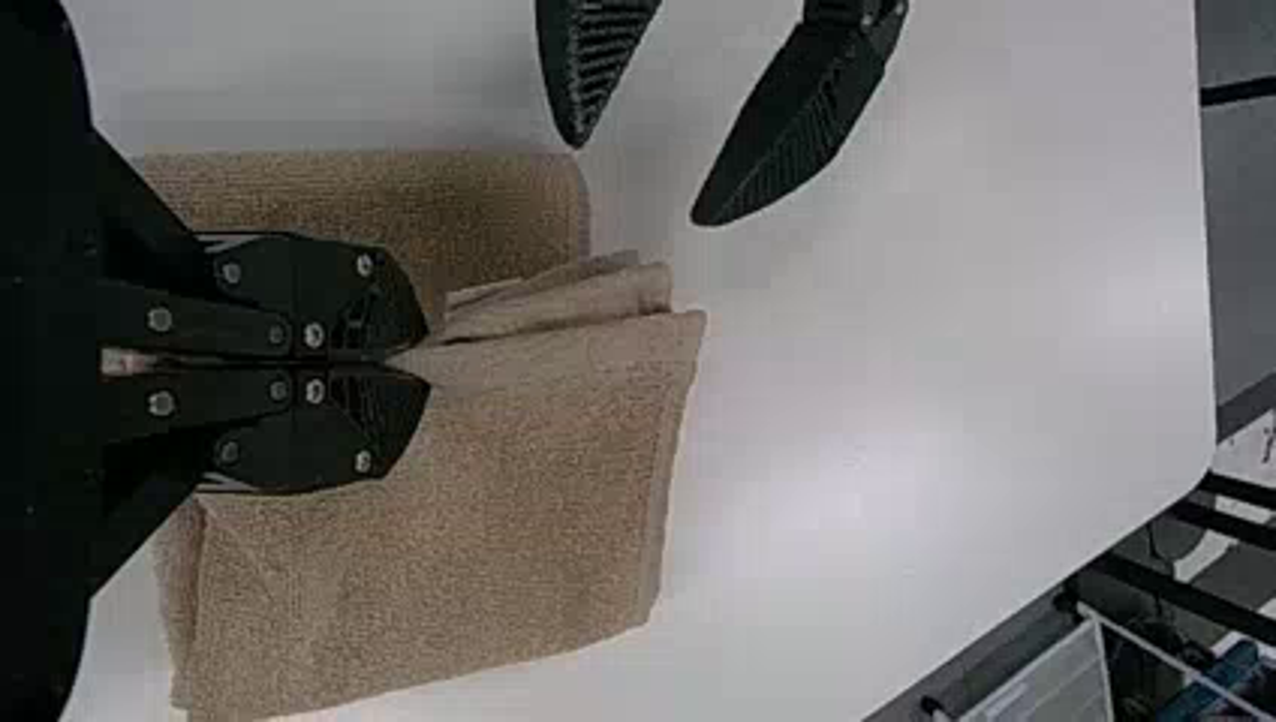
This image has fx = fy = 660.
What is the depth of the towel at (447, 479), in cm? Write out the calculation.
Actual size ≈ 19.9 cm
Opposite edges: (154, 548), (678, 426)
Size in the image = √((678 − 154)² + (548 − 426)²) = 538 px
Depth = focal length × actual size / size in the image = 660 × 19.9 / 538 = 24.4 cm
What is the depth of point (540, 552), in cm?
27.1
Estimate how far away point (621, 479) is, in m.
0.278
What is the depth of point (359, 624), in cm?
24.4
